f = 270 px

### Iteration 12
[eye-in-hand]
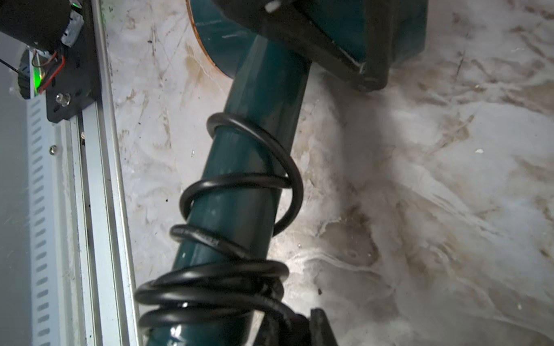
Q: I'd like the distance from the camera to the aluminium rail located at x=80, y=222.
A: 27.5 centimetres
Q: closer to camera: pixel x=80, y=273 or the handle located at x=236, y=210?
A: the handle located at x=236, y=210
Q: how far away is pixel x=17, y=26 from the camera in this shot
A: 28.1 centimetres
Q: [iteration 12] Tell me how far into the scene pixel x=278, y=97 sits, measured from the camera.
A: 12.1 centimetres
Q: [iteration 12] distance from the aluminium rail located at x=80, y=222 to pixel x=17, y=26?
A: 18.9 centimetres

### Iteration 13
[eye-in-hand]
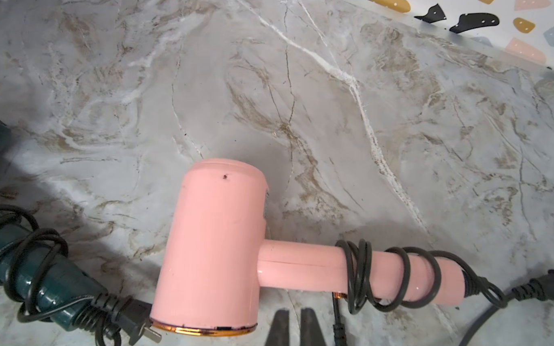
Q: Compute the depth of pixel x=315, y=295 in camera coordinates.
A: 24.5 centimetres
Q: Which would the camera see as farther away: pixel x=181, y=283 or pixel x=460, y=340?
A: pixel x=460, y=340
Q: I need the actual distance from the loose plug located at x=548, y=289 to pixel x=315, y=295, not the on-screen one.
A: 21.4 centimetres
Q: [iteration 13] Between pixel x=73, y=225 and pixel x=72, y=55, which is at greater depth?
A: pixel x=72, y=55
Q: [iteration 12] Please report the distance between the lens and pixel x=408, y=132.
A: 16.3 centimetres

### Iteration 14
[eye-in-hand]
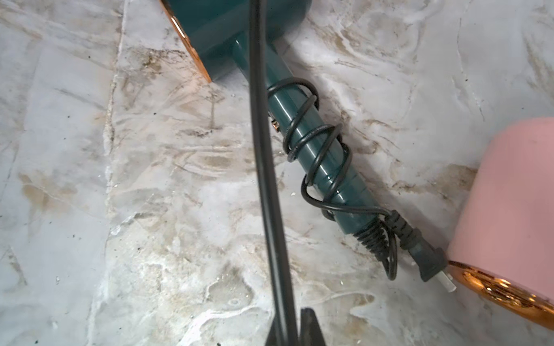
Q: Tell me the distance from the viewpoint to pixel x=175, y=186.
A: 24.3 centimetres
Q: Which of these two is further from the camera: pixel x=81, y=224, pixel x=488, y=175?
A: pixel x=81, y=224
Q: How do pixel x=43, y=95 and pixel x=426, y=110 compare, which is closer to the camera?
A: pixel x=426, y=110
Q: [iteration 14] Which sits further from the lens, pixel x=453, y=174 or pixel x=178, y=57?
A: pixel x=178, y=57
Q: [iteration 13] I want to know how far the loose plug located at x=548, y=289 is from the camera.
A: 23.4 centimetres
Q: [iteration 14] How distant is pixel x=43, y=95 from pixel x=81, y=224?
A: 12.8 centimetres
